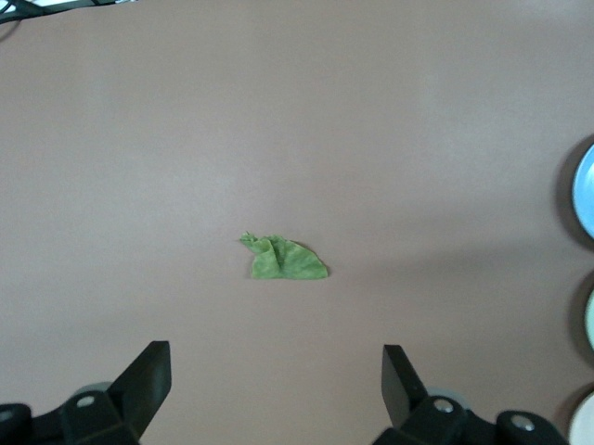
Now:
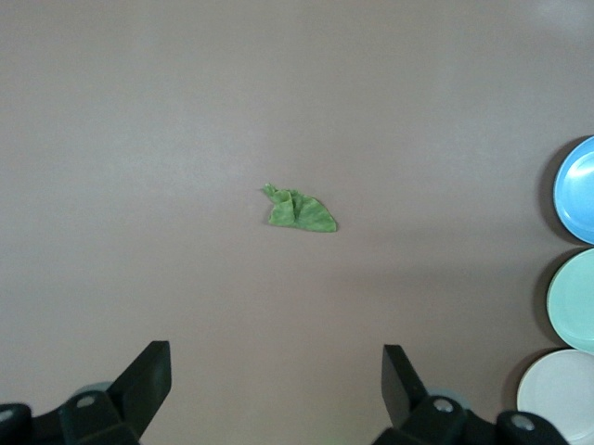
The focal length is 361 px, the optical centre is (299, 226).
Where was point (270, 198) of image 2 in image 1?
[250, 249]
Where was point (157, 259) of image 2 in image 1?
[135, 330]
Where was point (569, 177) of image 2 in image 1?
[588, 181]
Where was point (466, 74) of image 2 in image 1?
[451, 82]
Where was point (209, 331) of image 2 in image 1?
[202, 404]
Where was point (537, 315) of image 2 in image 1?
[577, 342]
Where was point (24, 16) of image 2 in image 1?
out of view
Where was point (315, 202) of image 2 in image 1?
[299, 248]
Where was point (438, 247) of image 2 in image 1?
[448, 280]
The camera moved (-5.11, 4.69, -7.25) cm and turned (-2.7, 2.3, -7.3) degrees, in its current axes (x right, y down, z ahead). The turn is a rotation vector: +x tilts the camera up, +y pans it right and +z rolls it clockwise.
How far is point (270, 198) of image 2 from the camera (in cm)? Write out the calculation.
Match in image 1: (250, 249)
Lens distortion: small
Corrected for the turn = (250, 249) rotated by (2.7, -2.3, 7.3) degrees = (234, 225)
Parallax in x = 234 - 270 = -36 px
Pixels from centre = 234 - 299 = -65 px
Depth = (focal length * move right - pixels from centre * move ahead) / parallax = (361 * (-5.11) - (-65) * (-7.25)) / (-36) = (-1844.71 - 471.25) / (-36) = -2315.96 / (-36) = 64.3 cm
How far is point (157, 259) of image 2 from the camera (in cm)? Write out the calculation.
Match in image 1: (135, 330)
Lens distortion: small
Corrected for the turn = (135, 330) rotated by (2.7, -2.3, 7.3) degrees = (108, 291)
Parallax in x = 108 - 157 = -49 px
Pixels from centre = 108 - 299 = -191 px
Depth = (focal length * move right - pixels from centre * move ahead) / parallax = (361 * (-5.11) - (-191) * (-7.25)) / (-49) = (-1844.71 - 1384.75) / (-49) = -3229.46 / (-49) = 65.9 cm
